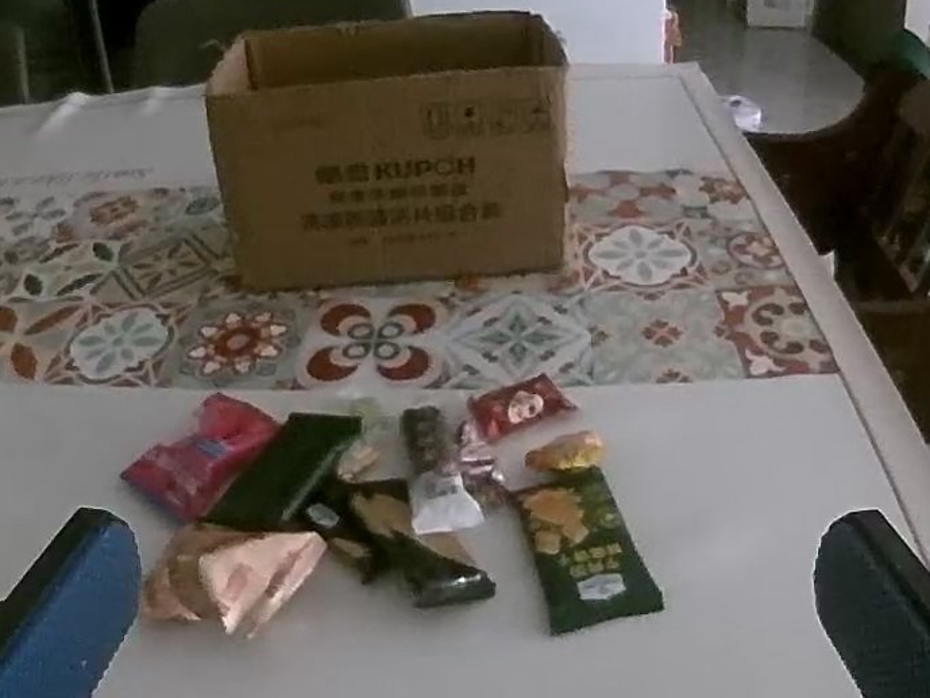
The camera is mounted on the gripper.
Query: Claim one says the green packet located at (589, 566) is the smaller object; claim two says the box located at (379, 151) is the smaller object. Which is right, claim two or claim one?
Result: claim one
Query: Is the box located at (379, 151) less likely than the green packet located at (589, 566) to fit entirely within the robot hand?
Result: yes
